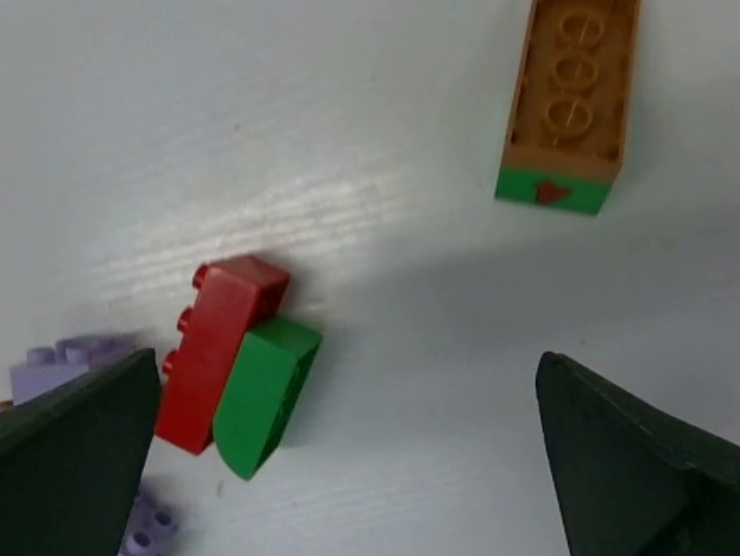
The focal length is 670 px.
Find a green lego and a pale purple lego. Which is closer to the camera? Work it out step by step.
Green lego: pixel (583, 196), depth ≈ 19.3 cm
Pale purple lego: pixel (58, 365), depth ≈ 22.8 cm
Comparison: 19.3 < 22.8
Closer to the camera: green lego
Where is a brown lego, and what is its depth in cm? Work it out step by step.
Pixel: (571, 92)
Endpoints: (516, 86), (627, 104)
Apparent span = √((627 - 516)² + (104 - 86)²) = 112 px
Real span ≈ 3.1 cm
Distance from the camera = focal length × real span / apparent span = 670 × 3.1 / 112 = 18.5 cm
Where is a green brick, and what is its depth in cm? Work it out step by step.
Pixel: (276, 357)
Endpoints: (229, 467), (290, 320)
Apparent span = √((290 - 229)² + (467 - 320)²) = 159 px
Real span ≈ 5.3 cm
Distance from the camera = focal length × real span / apparent span = 670 × 5.3 / 159 = 22.3 cm
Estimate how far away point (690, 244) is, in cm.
21.5
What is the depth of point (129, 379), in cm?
13.3
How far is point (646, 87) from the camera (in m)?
0.211
